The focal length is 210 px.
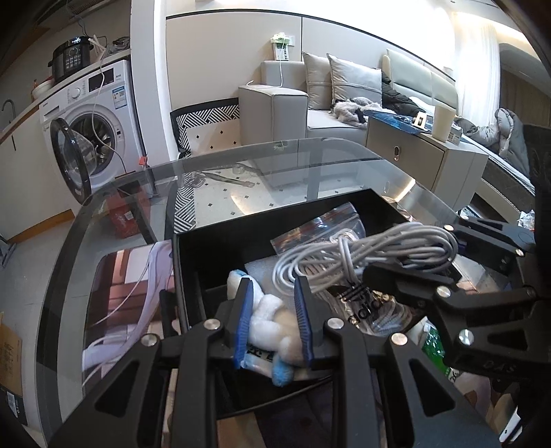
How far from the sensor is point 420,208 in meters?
0.299

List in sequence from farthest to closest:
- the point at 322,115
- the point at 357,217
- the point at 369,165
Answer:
1. the point at 322,115
2. the point at 369,165
3. the point at 357,217

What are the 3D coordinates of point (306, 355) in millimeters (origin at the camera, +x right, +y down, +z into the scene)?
(13, 50, 72)

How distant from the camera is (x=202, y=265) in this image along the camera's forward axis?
16.2cm

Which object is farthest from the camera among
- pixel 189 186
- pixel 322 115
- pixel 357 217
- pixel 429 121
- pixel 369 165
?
pixel 322 115

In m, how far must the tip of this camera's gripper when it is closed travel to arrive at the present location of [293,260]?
0.027

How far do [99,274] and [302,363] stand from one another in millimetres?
251

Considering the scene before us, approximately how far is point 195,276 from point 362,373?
0.137 meters

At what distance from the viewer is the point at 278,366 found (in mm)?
88

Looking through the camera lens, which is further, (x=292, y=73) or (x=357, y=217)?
(x=292, y=73)

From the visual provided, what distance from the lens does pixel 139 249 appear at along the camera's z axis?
0.223 metres

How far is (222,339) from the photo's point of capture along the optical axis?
0.244ft

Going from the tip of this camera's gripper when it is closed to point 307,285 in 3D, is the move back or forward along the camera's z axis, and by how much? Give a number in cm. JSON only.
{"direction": "back", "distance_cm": 1.9}

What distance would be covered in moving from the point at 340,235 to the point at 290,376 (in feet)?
0.379

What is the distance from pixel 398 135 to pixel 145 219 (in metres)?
0.871

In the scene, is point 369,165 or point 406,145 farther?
point 406,145

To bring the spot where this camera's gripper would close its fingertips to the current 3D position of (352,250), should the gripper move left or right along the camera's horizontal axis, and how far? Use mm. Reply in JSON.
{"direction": "right", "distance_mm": 49}

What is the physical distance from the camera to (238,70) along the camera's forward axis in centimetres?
123.1

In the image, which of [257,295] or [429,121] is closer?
[257,295]

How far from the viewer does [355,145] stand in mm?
502

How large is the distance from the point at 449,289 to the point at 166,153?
1238 millimetres

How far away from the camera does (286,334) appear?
97 mm

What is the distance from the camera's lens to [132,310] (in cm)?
16.3

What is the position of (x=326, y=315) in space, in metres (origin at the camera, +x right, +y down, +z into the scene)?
(0.023, 0.038, 0.087)

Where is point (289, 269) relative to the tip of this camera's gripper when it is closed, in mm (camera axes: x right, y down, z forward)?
(11, -7, 13)

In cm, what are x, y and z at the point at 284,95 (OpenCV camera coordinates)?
(4.5, -59.2, 80.7)

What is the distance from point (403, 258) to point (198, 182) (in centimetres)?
35.5
